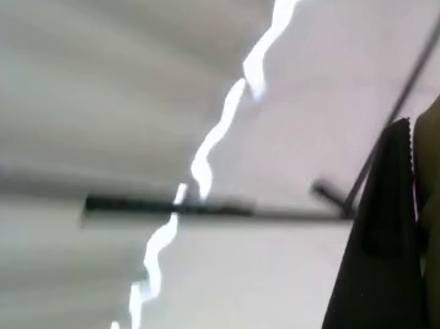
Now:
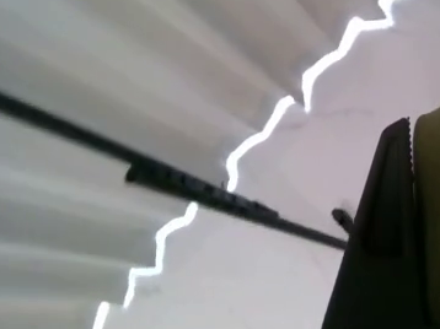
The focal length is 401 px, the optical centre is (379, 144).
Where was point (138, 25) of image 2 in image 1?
[54, 47]
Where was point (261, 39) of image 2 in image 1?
[192, 32]
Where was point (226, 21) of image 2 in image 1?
[150, 21]
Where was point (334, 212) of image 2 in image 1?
[314, 184]
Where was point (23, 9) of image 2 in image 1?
out of view
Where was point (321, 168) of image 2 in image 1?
[290, 148]
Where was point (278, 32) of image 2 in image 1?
[208, 20]
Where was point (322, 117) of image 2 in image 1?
[278, 96]
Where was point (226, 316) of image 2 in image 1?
[236, 311]
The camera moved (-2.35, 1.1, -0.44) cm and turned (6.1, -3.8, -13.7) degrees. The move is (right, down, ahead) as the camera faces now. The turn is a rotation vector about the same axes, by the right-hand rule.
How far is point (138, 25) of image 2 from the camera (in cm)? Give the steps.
In image 1: (54, 47)
Lens distortion: too large to triangulate
Estimated depth ≈ 100.6 cm
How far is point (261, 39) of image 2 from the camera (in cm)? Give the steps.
In image 1: (192, 32)
Lens distortion: small
Without the rotation = (192, 32) rotated by (-6.1, 3.8, 13.7) degrees = (253, 43)
Parallax in x = 253 - 261 = -8 px, too small to triangulate
Estimated depth ≈ 125.5 cm
